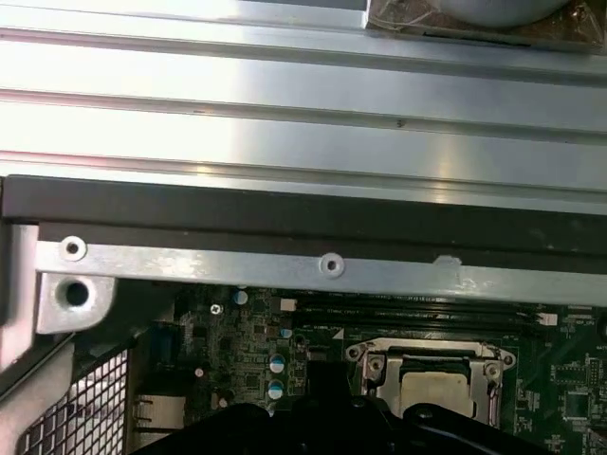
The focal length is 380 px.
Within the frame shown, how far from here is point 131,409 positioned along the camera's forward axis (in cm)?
18.6

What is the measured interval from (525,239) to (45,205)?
93 mm

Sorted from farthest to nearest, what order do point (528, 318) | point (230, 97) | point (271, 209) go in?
1. point (230, 97)
2. point (528, 318)
3. point (271, 209)

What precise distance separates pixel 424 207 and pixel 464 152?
0.207 m

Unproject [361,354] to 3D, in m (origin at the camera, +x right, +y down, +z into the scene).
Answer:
(0.036, 0.072, 0.220)

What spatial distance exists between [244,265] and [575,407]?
25.5cm

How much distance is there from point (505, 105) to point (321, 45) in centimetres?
13.1

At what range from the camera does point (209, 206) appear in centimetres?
7.1

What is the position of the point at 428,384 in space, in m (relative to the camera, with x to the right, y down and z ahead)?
(0.073, 0.088, 0.215)

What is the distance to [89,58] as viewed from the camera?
0.243 m

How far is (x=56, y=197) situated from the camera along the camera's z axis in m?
0.071

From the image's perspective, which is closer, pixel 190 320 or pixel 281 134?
pixel 190 320

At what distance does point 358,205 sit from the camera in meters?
0.072

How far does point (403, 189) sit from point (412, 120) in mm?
47

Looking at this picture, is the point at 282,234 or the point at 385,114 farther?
the point at 385,114

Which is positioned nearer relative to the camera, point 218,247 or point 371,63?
point 218,247

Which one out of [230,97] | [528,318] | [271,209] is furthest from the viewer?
[230,97]

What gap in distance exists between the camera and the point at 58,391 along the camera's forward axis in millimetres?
86

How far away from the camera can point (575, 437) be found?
22.6cm

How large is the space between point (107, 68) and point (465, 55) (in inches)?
9.37

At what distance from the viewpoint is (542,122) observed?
0.255 m

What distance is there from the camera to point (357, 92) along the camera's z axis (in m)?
0.251

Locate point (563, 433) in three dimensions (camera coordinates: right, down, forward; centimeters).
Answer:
(15.9, 12.2, 22.6)
